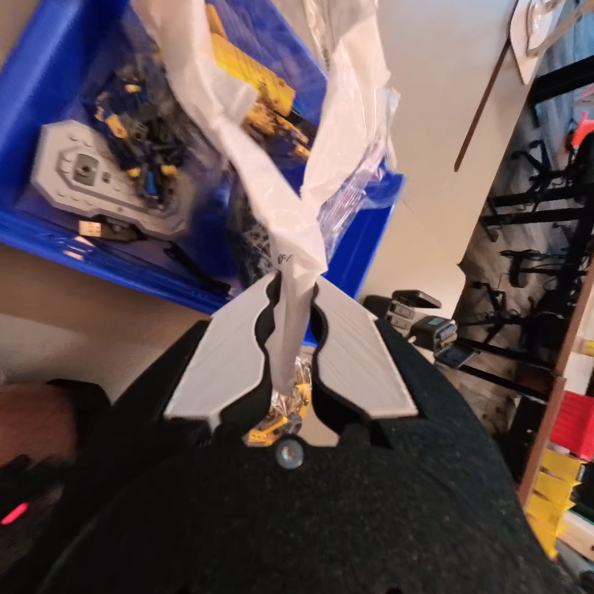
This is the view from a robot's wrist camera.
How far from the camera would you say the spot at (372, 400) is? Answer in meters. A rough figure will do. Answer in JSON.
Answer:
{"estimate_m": 0.07}
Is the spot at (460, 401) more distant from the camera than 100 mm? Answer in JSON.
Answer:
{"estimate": false}
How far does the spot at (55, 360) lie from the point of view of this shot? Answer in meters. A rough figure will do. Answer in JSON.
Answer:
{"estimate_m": 0.22}
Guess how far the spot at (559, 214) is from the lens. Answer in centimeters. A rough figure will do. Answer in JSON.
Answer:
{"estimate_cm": 168}
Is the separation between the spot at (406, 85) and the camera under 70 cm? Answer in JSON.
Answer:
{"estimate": true}
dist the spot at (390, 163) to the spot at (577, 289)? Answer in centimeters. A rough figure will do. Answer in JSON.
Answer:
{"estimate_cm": 168}
